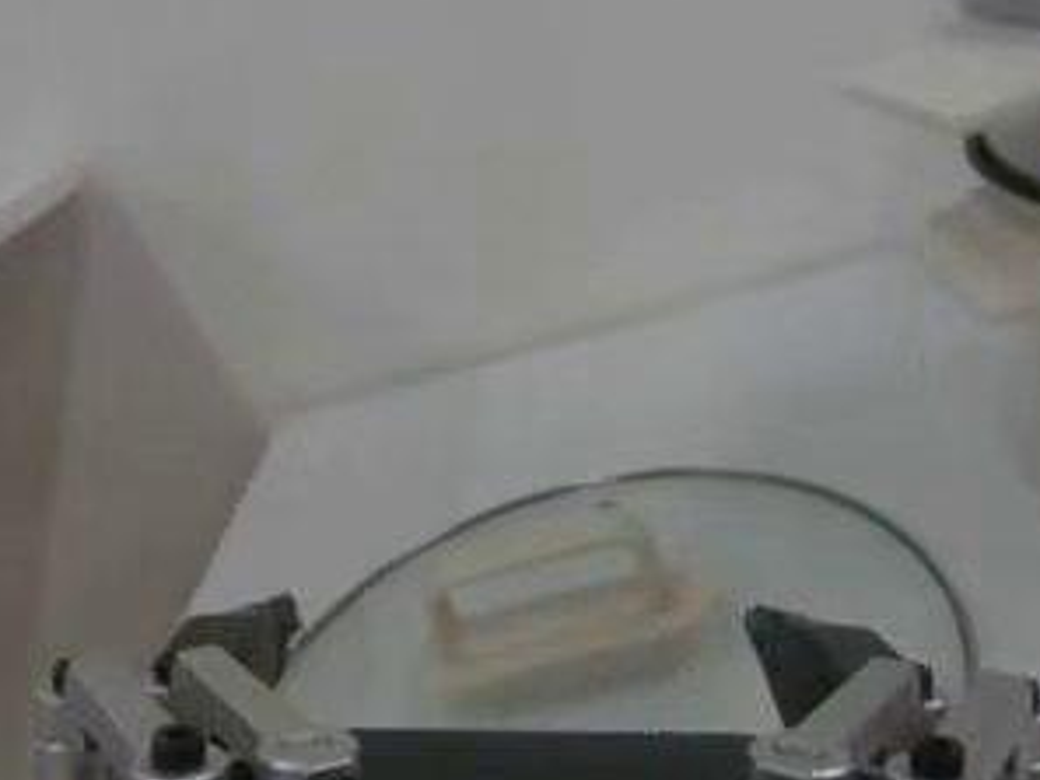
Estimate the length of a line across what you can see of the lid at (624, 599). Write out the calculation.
True size ≈ 26.6 cm
Endpoints: (349, 595), (962, 605)
Size in pixels = √((962 - 349)² + (605 - 595)²) = 613 px
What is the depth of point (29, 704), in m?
0.905
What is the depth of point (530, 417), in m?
0.654
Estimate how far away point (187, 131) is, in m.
0.723
